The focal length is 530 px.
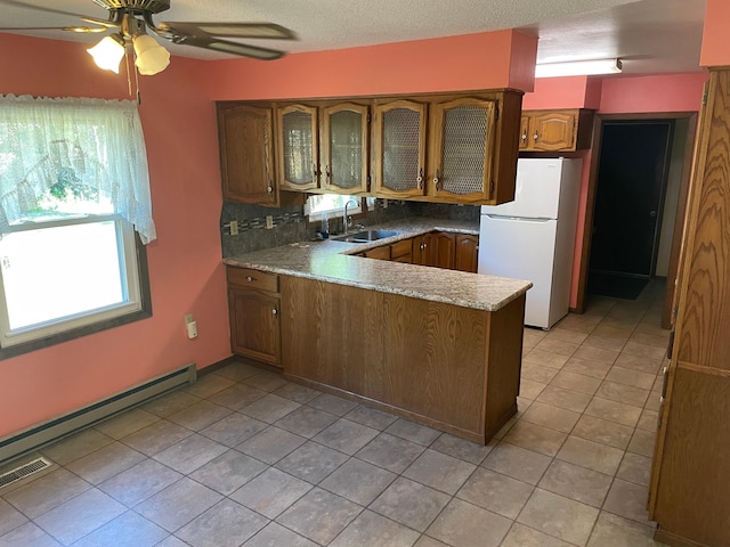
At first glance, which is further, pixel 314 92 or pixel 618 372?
pixel 618 372

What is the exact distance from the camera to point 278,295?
147 inches

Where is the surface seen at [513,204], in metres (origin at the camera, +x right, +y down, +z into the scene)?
(1.35, -0.63, 4.81)

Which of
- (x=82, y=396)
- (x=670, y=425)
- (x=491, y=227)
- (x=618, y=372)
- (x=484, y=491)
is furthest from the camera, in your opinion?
(x=491, y=227)

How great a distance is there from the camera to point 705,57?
6.08 feet

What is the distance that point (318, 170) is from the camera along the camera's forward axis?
3.57 meters

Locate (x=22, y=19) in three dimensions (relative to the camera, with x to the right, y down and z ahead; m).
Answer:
(-1.52, -1.12, 2.34)

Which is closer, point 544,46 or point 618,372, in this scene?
point 544,46

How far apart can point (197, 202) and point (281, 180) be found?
0.61 meters

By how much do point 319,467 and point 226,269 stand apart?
178cm

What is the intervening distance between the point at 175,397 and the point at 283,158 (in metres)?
1.81

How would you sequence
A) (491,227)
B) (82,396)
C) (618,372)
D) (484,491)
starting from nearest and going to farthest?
1. (484,491)
2. (82,396)
3. (618,372)
4. (491,227)

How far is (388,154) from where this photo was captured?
327cm

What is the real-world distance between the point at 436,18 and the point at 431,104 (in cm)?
68

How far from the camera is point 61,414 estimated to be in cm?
311

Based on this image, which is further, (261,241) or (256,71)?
(261,241)

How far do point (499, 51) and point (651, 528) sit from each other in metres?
2.35

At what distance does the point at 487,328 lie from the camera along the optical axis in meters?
2.90

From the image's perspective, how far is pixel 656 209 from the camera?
6.54 metres

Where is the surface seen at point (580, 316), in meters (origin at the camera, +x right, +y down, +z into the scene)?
(2.15, 0.43, 5.30)

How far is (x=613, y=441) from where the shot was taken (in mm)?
3105

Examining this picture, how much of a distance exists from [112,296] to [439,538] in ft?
7.89

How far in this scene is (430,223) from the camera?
217 inches
